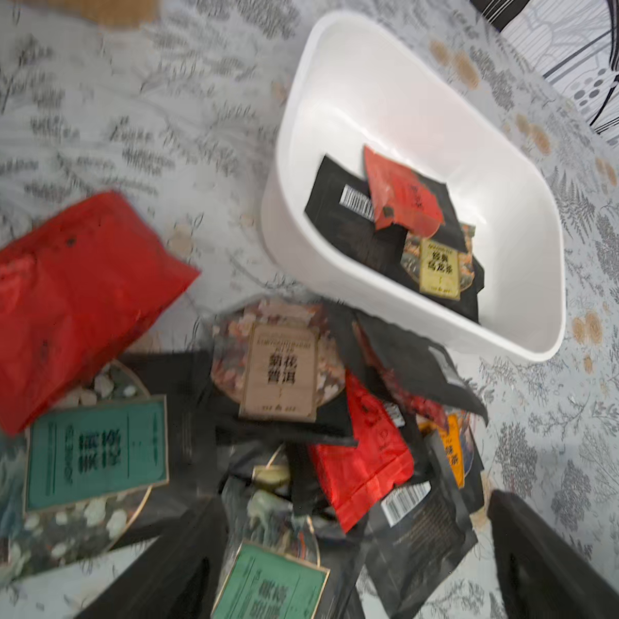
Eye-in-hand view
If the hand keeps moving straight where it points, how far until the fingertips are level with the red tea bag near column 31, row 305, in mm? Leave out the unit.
61

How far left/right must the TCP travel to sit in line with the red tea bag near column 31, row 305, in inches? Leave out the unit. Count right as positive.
-4.9

